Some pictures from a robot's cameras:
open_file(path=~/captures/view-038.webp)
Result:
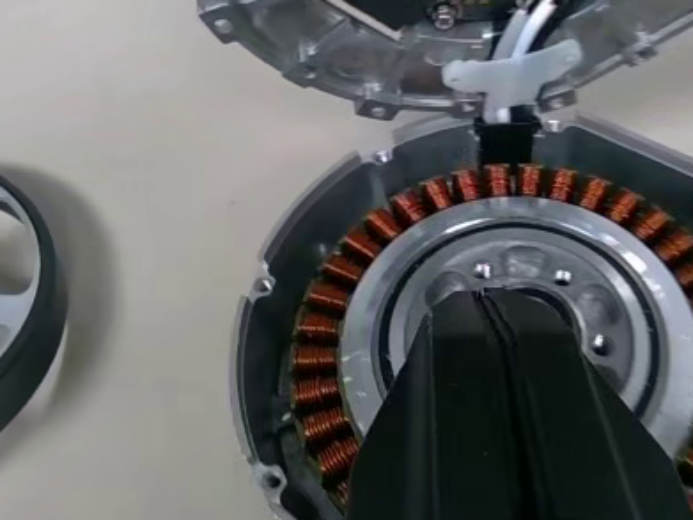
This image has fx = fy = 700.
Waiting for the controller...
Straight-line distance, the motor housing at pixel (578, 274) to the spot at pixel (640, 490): 6.5 cm.
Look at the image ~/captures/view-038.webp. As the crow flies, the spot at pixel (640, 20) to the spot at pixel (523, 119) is 2.8 cm.
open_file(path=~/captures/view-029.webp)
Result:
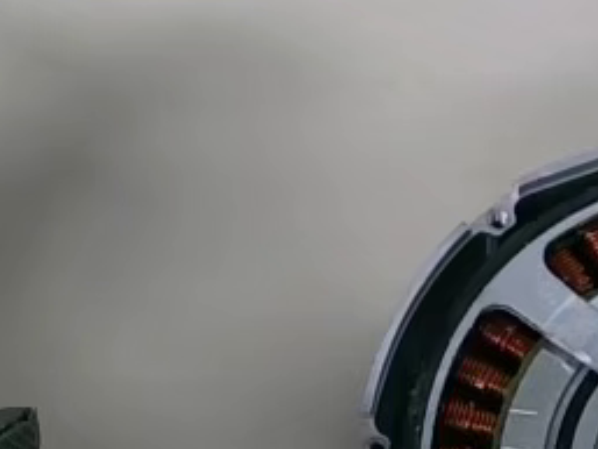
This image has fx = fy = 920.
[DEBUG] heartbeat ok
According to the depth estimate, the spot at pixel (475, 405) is 10.7 cm from the camera.
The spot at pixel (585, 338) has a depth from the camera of 10.4 cm.
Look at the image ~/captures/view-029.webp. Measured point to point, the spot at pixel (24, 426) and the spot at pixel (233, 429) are 6.0 cm apart.
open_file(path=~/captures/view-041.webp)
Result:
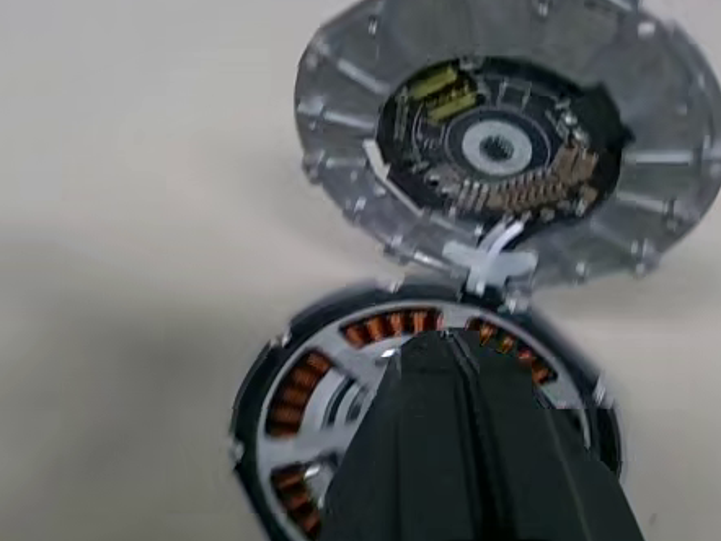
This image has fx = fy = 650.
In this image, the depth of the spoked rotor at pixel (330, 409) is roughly 15.9 cm.
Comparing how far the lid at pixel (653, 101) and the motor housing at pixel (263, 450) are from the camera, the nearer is the lid.
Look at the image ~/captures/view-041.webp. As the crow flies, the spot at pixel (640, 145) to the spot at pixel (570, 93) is 2.1 cm.
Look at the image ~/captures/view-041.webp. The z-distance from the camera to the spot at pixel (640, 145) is 14.0 cm.
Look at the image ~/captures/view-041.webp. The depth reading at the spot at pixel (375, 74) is 14.1 cm.
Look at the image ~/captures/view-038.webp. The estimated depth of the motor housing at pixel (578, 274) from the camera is 11.9 cm.
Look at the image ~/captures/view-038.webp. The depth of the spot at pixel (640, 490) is 5.9 cm.
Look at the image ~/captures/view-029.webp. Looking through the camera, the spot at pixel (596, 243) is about 10.7 cm away.
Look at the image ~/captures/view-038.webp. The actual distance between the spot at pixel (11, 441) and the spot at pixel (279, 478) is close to 7.2 cm.
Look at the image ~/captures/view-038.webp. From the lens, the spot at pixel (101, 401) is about 15.2 cm away.
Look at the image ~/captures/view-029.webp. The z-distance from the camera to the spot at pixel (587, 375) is 10.5 cm.
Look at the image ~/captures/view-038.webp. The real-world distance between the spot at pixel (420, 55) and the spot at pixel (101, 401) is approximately 9.7 cm.
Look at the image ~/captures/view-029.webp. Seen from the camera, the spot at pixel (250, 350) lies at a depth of 15.6 cm.
